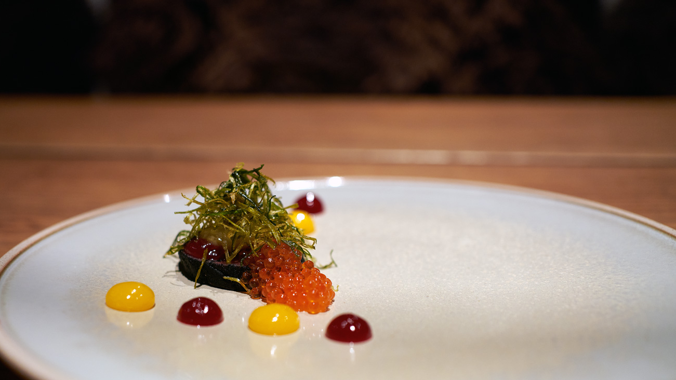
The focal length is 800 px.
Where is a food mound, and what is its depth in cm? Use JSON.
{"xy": [250, 244], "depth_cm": 29.0}
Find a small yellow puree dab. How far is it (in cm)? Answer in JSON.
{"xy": [274, 320], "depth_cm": 24.1}
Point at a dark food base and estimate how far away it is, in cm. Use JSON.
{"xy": [211, 272], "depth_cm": 28.3}
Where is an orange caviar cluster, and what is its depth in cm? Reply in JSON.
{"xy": [287, 280], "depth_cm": 26.4}
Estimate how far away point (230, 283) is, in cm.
28.2
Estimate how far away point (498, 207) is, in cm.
34.8
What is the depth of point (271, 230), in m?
0.29
